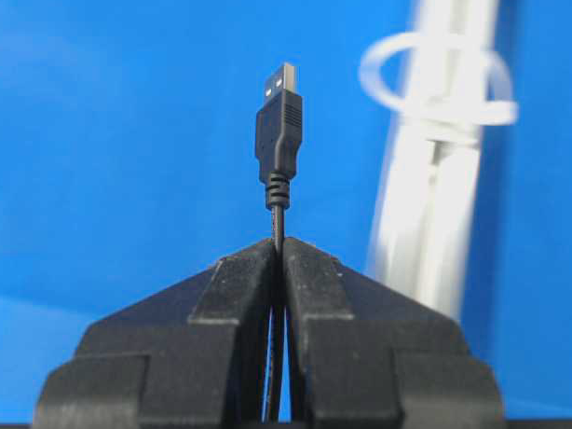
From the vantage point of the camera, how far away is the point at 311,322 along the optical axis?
0.311 ft

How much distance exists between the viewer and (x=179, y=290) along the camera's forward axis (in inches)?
4.31

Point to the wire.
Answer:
[279, 131]

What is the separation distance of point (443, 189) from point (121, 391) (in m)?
0.181

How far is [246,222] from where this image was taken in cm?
25.4

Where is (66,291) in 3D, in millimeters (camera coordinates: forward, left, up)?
(240, 87, -31)

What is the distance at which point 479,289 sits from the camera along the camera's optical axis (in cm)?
24.3

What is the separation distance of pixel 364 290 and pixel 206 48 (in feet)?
0.691

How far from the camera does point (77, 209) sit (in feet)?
0.833

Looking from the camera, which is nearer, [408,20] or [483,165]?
[483,165]

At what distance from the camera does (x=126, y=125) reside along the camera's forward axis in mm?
271

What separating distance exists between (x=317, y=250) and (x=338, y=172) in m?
0.128

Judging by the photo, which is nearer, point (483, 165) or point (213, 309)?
point (213, 309)

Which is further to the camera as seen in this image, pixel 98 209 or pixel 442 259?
pixel 98 209

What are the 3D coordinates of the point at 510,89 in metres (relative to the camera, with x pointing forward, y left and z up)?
(0.284, -0.105, 0.059)

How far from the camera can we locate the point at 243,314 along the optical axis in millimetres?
98

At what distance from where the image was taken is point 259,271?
12.2cm

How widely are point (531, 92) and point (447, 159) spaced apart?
76 mm
